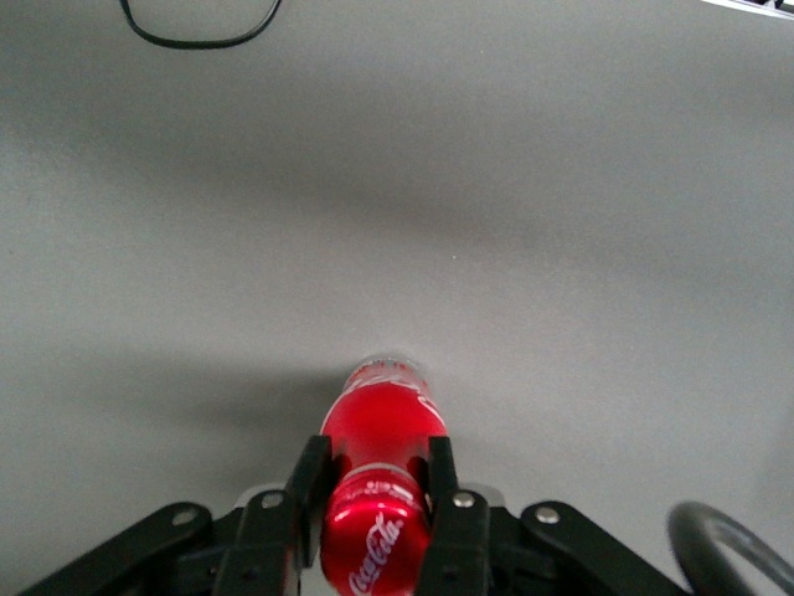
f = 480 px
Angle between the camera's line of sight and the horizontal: 85°
